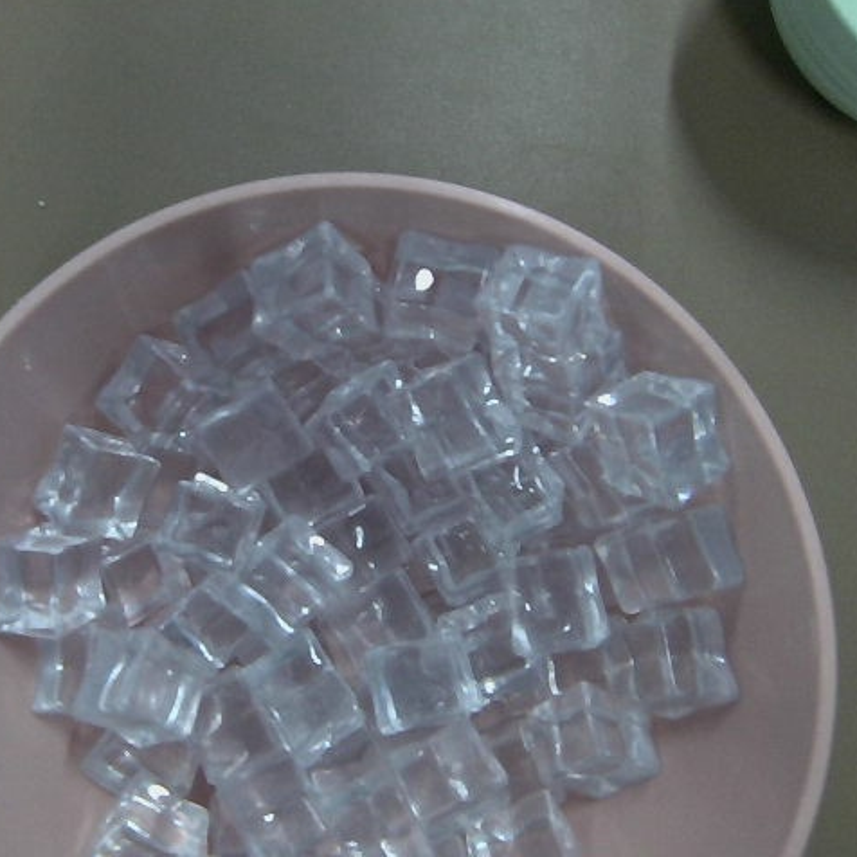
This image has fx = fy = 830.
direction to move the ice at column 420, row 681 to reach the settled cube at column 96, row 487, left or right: left
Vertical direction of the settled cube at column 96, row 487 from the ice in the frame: up
